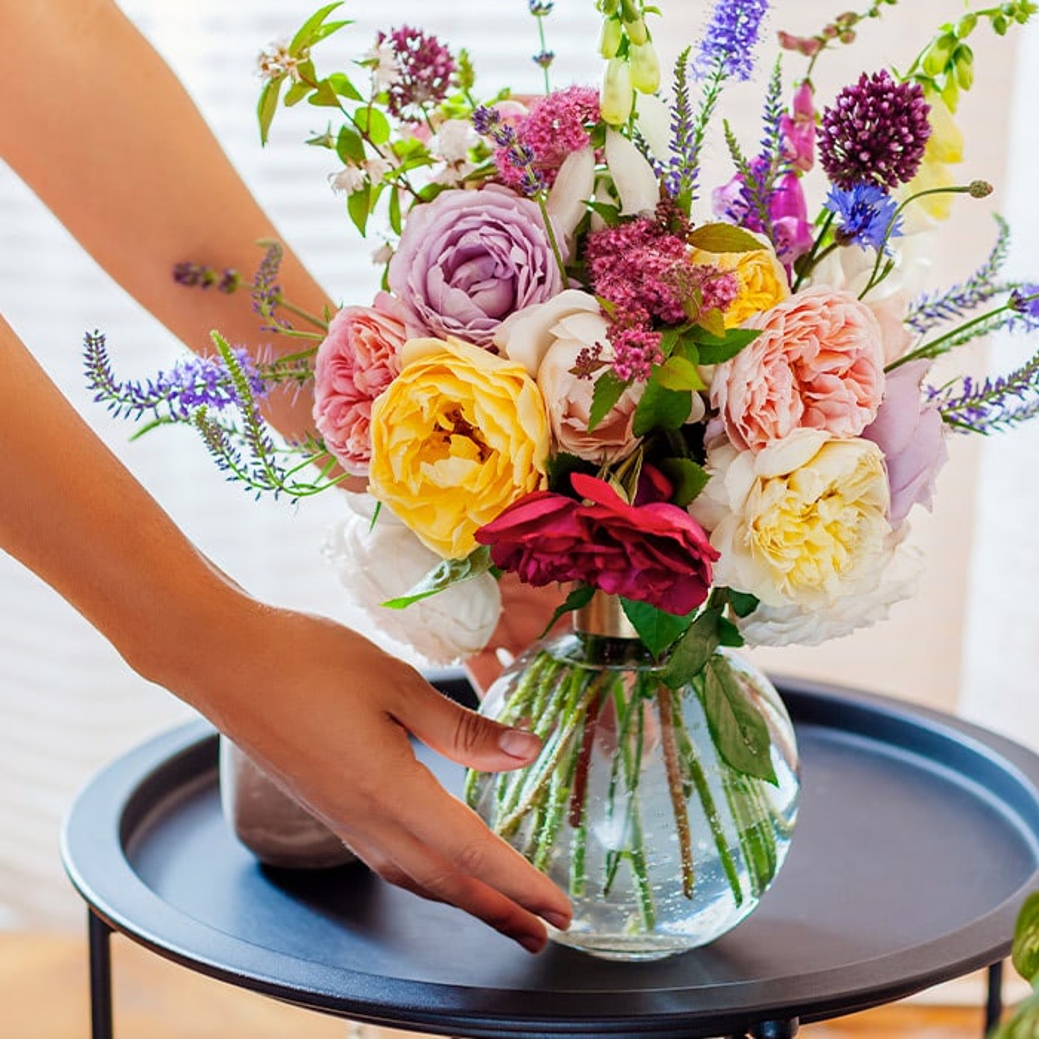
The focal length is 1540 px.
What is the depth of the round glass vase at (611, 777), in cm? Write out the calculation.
Opposite edges: (609, 597), (609, 959)
Real span ≈ 18.6 cm
Span in the image = 959 - 597 = 362 px
Depth = focal length * real span / span in the image = 1540 * 18.6 / 362 = 79.1 cm
